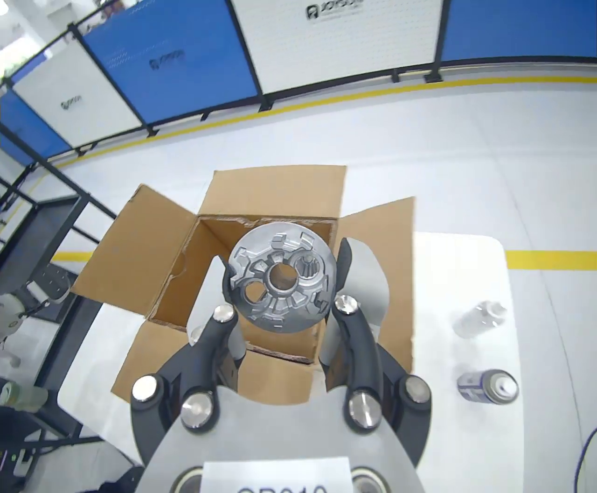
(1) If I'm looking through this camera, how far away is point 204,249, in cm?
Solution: approx. 50 cm
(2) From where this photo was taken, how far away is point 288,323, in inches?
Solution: approx. 5 in
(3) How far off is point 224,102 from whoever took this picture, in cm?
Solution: approx. 220 cm
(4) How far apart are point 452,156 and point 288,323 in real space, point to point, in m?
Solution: approx. 1.66 m
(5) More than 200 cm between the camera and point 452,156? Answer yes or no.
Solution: no
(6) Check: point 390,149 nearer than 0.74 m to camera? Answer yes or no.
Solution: no
